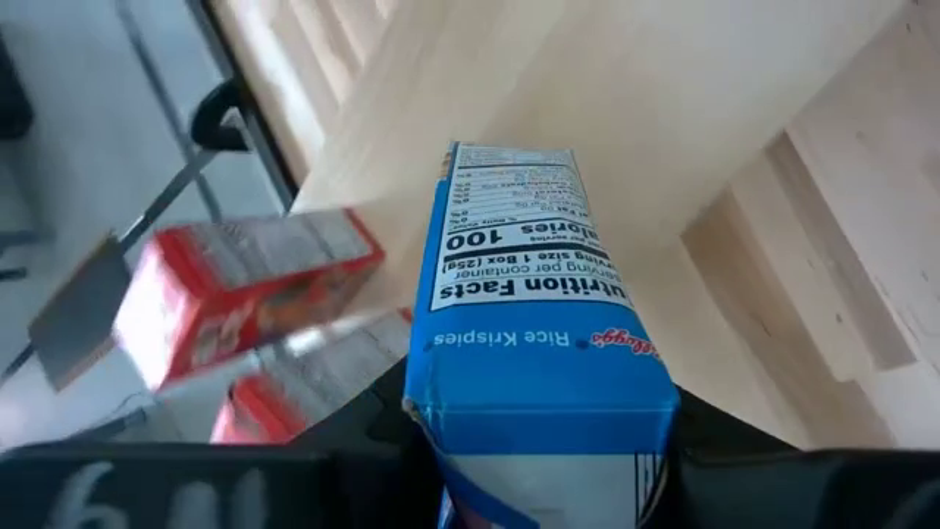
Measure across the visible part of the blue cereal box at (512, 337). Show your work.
Actual size ≈ 3.8 cm
Edge pixels: (410, 331), (653, 347)
Size in pixels = √((653 − 410)² + (347 − 331)²) = 244 px
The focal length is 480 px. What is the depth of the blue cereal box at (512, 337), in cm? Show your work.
Distance = focal length × actual size / size in pixels = 480 × 3.8 / 244 = 7.5 cm
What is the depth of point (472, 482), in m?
0.07
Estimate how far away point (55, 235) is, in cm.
255.5
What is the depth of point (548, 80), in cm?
22.7
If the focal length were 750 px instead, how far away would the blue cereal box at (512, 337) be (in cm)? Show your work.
Distance = focal length × actual size / size in pixels = 750 × 3.8 / 244 = 11.7 cm
